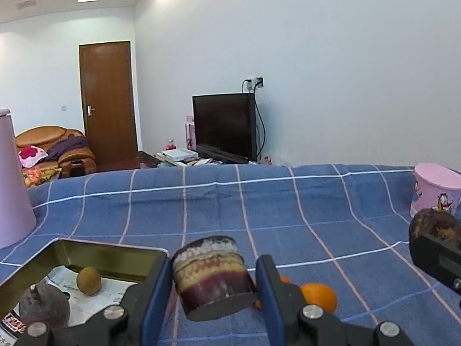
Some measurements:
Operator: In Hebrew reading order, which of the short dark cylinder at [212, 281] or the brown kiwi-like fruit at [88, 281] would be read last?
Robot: the brown kiwi-like fruit
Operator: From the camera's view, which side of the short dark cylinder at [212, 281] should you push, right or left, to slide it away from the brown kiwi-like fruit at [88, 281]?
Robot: left
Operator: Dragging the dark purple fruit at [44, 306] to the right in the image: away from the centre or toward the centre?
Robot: toward the centre
